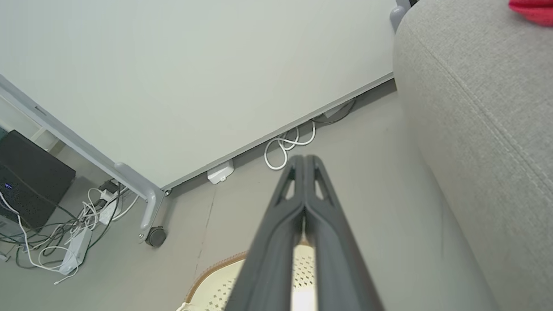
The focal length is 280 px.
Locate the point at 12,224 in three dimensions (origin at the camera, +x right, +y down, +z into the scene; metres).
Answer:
(-1.440, 0.377, 1.595)

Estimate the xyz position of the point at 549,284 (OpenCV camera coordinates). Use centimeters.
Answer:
(16.9, 8.1, 14.8)

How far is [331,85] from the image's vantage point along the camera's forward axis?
0.759m

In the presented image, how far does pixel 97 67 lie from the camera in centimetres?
72.2

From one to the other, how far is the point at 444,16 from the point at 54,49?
0.831m

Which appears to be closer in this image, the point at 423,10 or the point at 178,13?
the point at 423,10

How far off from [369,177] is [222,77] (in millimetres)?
458

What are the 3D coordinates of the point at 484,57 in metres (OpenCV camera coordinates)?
(0.192, -0.091, 0.230)

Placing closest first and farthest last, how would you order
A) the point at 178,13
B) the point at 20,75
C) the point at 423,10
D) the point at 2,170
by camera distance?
the point at 423,10 < the point at 178,13 < the point at 20,75 < the point at 2,170

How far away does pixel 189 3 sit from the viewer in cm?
62.3

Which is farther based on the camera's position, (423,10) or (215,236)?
(215,236)

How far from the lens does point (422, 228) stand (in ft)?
1.644

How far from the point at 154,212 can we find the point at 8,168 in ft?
4.268

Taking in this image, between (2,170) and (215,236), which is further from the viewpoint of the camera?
(2,170)

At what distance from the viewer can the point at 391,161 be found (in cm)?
64.1

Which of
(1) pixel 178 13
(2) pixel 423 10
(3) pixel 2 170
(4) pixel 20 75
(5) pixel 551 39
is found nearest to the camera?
(5) pixel 551 39

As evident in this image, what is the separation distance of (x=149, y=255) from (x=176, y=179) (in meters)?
0.255

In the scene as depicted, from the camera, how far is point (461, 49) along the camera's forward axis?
0.259 meters

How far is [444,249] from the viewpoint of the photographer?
45.6 cm

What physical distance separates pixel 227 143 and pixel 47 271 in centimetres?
106.1

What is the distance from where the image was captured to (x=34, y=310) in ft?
3.635

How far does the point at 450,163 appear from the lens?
0.876 ft

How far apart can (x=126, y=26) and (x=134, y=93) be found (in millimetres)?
179
